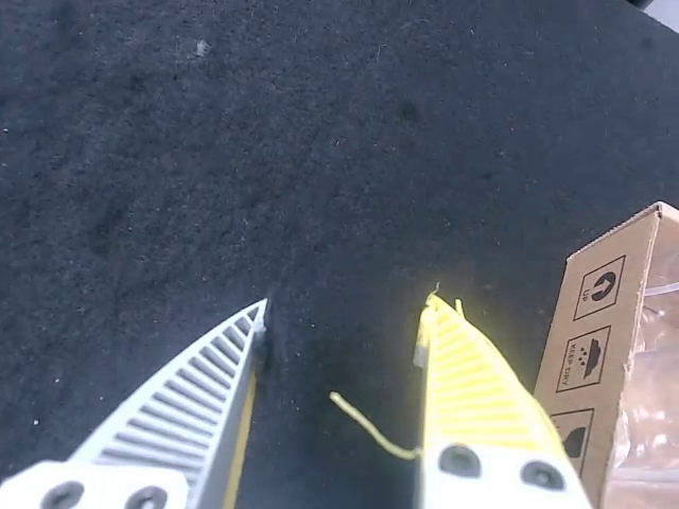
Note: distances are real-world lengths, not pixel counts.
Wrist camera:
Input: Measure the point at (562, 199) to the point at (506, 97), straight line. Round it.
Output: 0.07 m
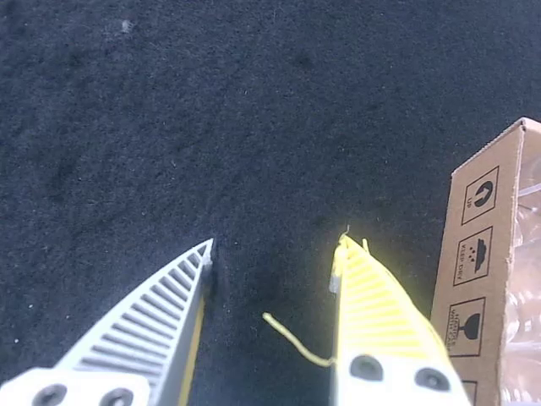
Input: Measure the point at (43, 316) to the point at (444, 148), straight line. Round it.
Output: 0.22 m
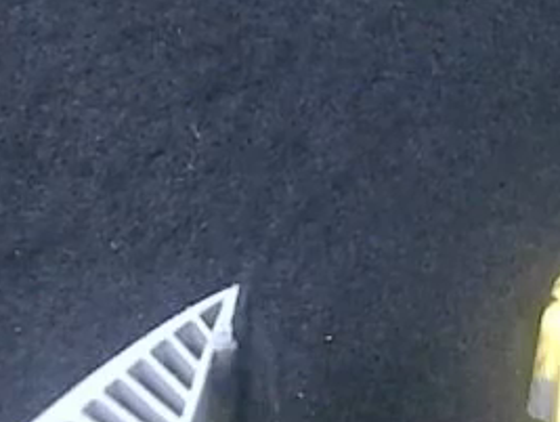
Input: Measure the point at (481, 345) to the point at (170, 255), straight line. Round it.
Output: 0.07 m
